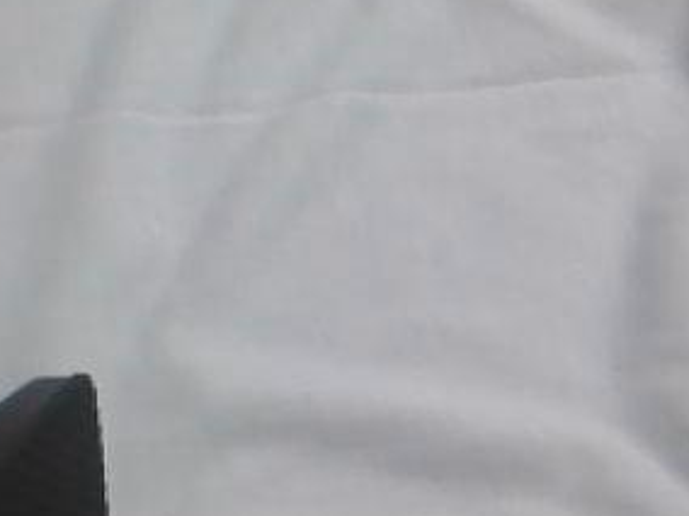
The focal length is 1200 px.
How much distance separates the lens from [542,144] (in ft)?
0.963

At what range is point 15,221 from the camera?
29.6 cm

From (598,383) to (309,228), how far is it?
7.7 centimetres

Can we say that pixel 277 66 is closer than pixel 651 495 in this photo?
No

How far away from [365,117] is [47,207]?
8.0cm

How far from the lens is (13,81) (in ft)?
1.043

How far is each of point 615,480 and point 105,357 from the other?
0.114m

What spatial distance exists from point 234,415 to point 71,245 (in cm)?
6.1

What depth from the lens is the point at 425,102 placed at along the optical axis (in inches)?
11.94

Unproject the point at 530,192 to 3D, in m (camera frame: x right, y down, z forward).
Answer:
(0.045, -0.016, 0.286)

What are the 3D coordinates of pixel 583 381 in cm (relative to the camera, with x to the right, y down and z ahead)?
(5.2, 2.7, 26.0)

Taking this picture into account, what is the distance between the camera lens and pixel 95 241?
0.291 meters

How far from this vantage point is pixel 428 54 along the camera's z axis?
311 millimetres

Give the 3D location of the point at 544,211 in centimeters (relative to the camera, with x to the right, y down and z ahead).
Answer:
(4.8, -1.1, 28.3)

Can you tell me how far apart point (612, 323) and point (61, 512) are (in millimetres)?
175

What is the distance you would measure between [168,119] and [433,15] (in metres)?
0.075

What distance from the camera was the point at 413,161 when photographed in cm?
29.4

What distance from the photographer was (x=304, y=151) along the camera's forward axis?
299 mm

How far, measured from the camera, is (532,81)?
304 mm
